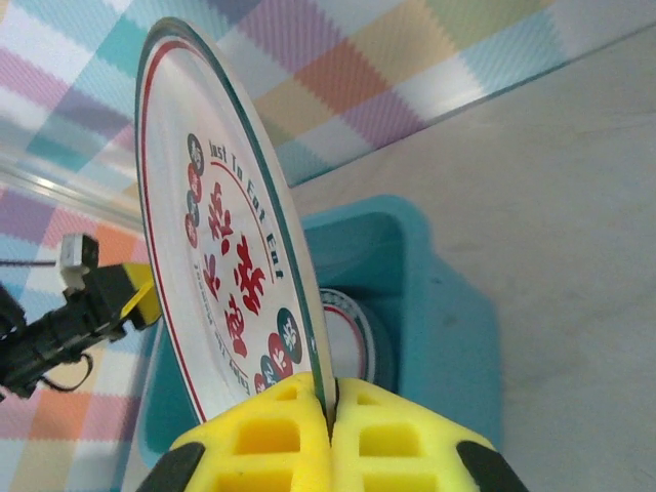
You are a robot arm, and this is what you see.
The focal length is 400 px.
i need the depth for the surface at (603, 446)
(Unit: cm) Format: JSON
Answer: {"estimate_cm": 30}
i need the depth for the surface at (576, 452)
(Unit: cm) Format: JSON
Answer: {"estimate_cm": 31}
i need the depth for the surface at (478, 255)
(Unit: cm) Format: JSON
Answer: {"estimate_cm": 43}
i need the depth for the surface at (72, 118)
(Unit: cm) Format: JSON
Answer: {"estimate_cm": 62}
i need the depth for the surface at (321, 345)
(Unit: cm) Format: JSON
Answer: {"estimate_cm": 8}
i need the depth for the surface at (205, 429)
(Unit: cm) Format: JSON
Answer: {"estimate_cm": 7}
